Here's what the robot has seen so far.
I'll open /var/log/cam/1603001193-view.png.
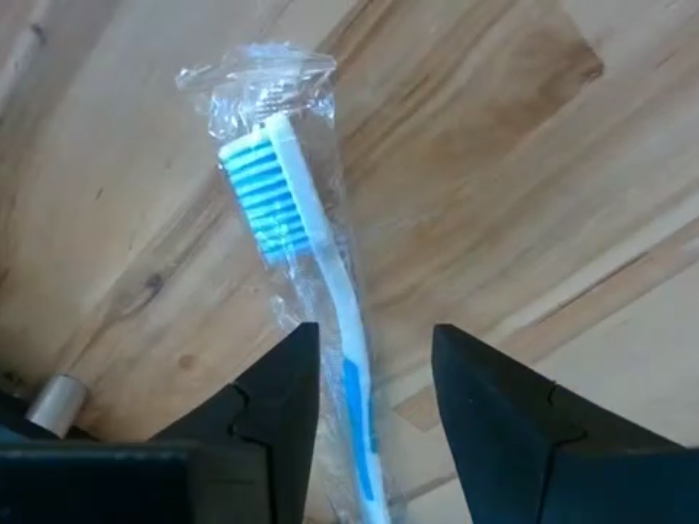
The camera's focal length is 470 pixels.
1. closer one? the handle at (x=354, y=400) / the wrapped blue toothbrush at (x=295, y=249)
Of the handle at (x=354, y=400) and the wrapped blue toothbrush at (x=295, y=249), the camera is closer to the wrapped blue toothbrush.
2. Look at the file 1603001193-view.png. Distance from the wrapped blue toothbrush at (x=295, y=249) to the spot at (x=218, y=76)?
A string stretched from the spot at (x=218, y=76) to the wrapped blue toothbrush at (x=295, y=249) would measure 0.040 m.
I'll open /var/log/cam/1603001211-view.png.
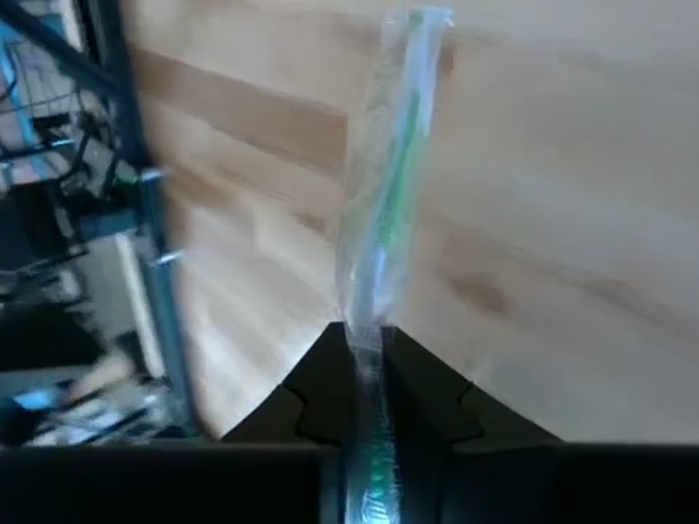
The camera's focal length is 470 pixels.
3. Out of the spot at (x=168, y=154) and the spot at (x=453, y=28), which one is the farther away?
Comparing the spot at (x=168, y=154) with the spot at (x=453, y=28), the object at greater depth is the spot at (x=168, y=154).
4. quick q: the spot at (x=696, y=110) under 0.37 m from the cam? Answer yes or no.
yes
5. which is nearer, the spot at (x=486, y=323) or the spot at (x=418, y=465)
Checking the spot at (x=486, y=323) against the spot at (x=418, y=465), the one with less depth is the spot at (x=418, y=465).
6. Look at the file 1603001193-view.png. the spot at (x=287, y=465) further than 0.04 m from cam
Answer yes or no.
yes
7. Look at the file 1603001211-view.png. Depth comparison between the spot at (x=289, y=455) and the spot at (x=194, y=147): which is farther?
Of the spot at (x=289, y=455) and the spot at (x=194, y=147), the one farther from the camera is the spot at (x=194, y=147).
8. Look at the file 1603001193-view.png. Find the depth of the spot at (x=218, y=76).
Looking through the camera, the spot at (x=218, y=76) is about 0.093 m away.
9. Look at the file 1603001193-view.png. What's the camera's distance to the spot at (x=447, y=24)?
The camera is separated from the spot at (x=447, y=24) by 0.090 m.
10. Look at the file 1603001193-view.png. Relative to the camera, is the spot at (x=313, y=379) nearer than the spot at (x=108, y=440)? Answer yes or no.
yes
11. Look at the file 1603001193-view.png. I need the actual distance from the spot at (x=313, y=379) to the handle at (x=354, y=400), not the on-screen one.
distance from the spot at (x=313, y=379) to the handle at (x=354, y=400) is roughly 0.052 m
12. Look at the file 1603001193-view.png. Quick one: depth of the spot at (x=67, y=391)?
The camera is separated from the spot at (x=67, y=391) by 0.133 m.
